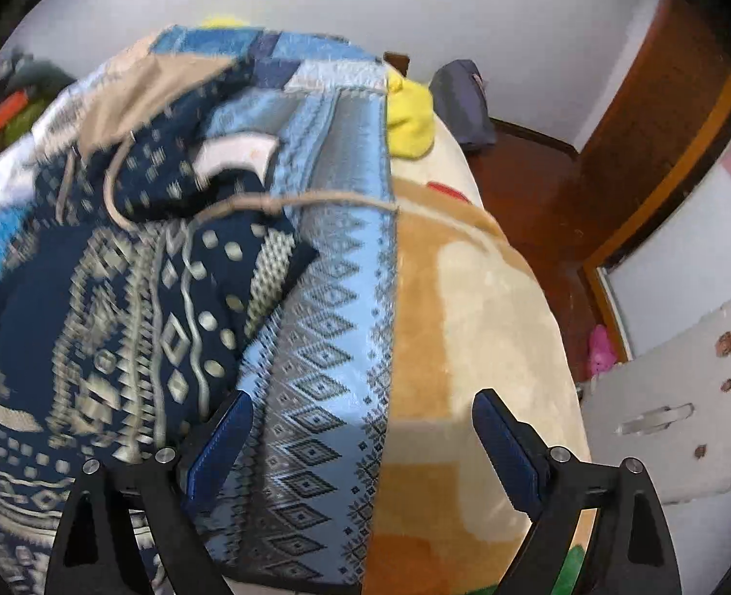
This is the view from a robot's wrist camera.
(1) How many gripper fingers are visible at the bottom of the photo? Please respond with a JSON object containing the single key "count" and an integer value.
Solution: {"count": 2}
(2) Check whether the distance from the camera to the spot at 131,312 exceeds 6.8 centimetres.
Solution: yes
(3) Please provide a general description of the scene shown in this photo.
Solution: The photo shows a room in which patterned fabrics and garments are spread over a surface covered with a soft, multicoloured blanket. A dark patterned fabric with a beige cord lies on the left, beside a blue and grey fabric decorated with diamond shapes. Beyond the covered surface are a reddish-brown floor, pale walls and a brown door, while parts of a gripper appear in the foreground.
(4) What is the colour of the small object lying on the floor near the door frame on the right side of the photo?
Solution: The object is pink.
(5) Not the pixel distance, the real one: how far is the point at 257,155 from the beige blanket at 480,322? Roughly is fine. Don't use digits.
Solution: nineteen centimetres
